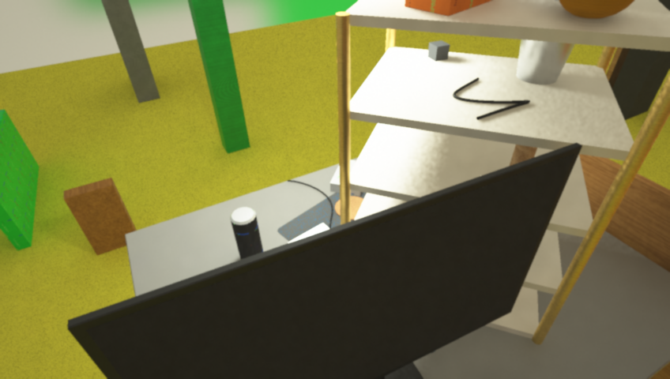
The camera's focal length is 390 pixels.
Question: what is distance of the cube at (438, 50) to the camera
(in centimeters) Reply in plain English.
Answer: It's 70.2 cm away.

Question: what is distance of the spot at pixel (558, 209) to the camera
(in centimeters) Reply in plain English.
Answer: It's 59.1 cm away.

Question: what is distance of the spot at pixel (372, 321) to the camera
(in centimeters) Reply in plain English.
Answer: It's 45.9 cm away.

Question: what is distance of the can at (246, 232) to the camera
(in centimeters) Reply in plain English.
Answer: It's 81.6 cm away.

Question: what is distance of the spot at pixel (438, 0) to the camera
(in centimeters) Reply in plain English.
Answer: It's 47.1 cm away.

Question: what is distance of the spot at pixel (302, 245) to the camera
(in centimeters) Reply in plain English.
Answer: It's 33.4 cm away.

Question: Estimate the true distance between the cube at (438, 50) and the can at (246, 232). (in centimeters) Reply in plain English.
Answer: About 51.1 cm.

